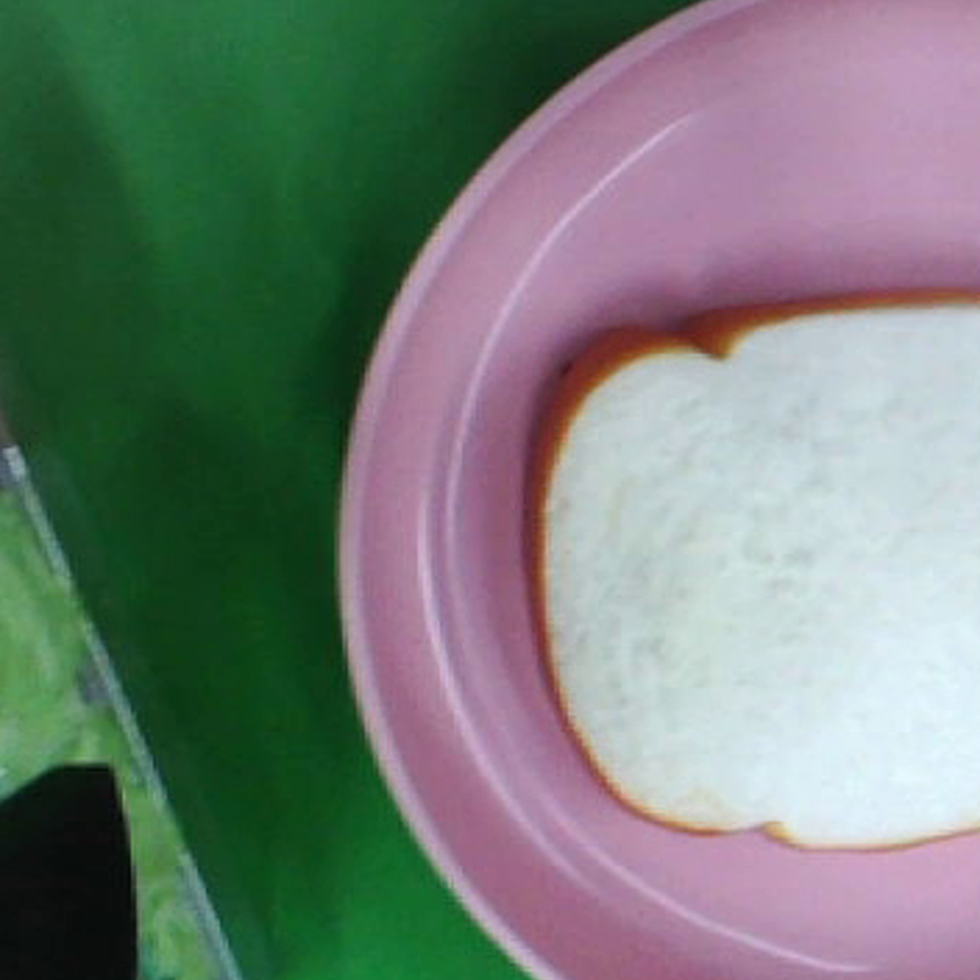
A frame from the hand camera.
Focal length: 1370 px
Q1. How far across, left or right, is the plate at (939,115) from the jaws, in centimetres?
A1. Right 6.8 centimeters.

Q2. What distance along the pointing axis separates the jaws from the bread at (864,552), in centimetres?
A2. Around 12.0 centimeters.

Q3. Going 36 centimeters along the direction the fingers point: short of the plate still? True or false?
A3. False.

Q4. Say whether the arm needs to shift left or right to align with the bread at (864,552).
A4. Right.

